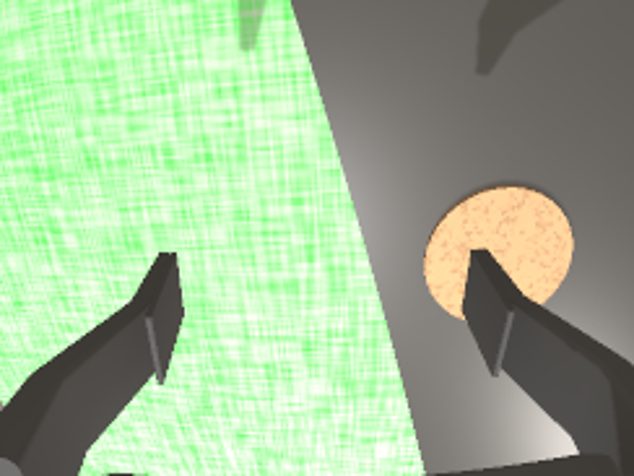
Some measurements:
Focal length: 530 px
1. depth check: pixel column 320, row 42 beyond the coaster at column 507, row 232?
1) No
2) Yes
1
2. Determine whether pixel column 349, row 420 or pixel column 16, row 55 is closer to the camera.
1) pixel column 349, row 420
2) pixel column 16, row 55
2
3. What's the length of the vector from pixel column 518, row 206 to the coaster at column 507, row 232 in millimetres?
16 millimeters
4. I need to know: is pixel column 518, row 206 nearer the camera than pixel column 507, row 407 is?
1) Yes
2) No
1
